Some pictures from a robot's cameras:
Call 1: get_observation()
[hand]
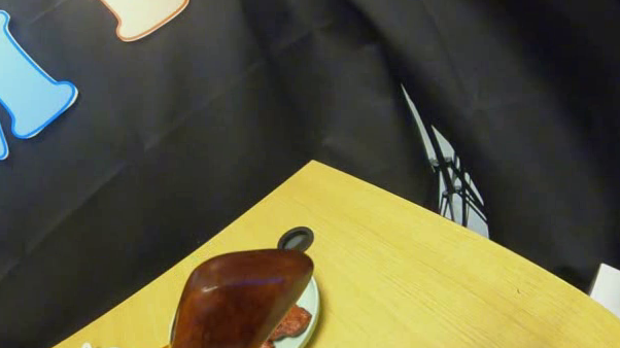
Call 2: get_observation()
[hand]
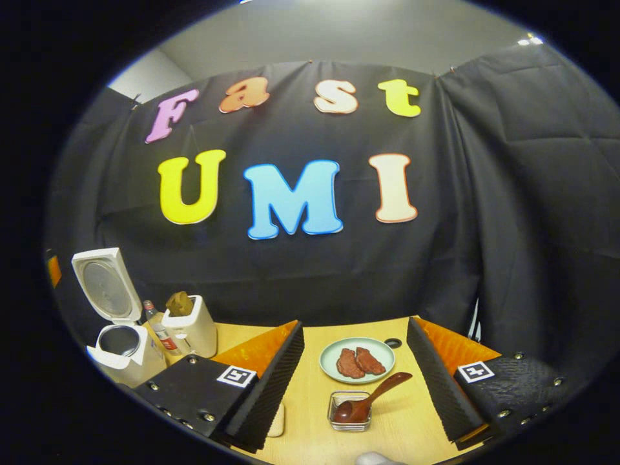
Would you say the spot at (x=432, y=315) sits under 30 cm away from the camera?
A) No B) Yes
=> A)
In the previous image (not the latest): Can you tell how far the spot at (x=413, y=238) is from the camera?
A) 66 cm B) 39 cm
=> B)
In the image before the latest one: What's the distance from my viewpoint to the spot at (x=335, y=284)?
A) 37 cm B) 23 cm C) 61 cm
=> A)
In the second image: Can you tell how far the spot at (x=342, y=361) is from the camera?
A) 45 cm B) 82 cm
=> A)
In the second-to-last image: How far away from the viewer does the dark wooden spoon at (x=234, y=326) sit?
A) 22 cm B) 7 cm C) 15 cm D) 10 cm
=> B)
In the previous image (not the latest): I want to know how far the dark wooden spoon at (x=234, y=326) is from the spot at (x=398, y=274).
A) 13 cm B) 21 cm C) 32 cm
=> C)
